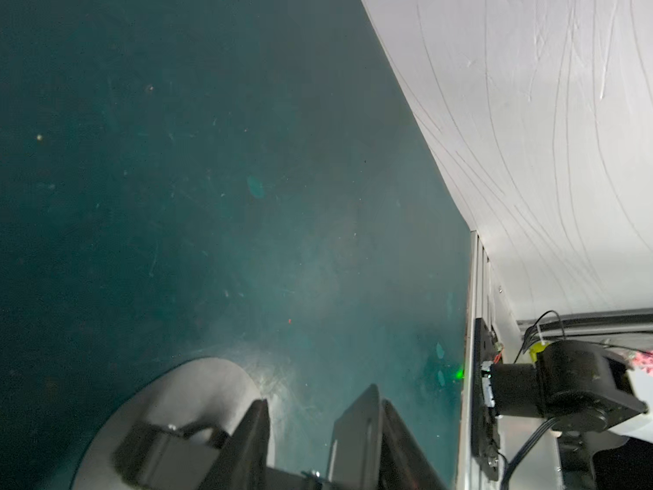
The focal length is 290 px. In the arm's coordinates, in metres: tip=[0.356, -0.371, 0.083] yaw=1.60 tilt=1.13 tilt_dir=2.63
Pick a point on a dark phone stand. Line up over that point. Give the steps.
Dark phone stand: at (186, 466)
Spot straight below the gripper: (214, 409)
Gap right in the picture: about -0.019 m
Gap up in the picture: about -0.015 m
Picture right, in the arm's axes = (cos(yaw), sin(yaw)) = (cos(1.60), sin(1.60)) = (-0.029, 1.000)
Picture up, in the arm's axes = (-sin(yaw), cos(yaw)) = (-1.000, -0.029)
Move = gap right * picture right + gap up * picture up = -0.019 * (-0.029, 1.000) + (-0.015) * (-1.000, -0.029) = (0.016, -0.019) m
Goal = tip + move = (0.356, -0.371) + (0.016, -0.019) = (0.372, -0.390) m
Distance to move = sqrt(0.016^2 + (-0.019)^2) = 0.025 m
Lined up already (within 0.02 m)? 0.025 >= 0.02, so no
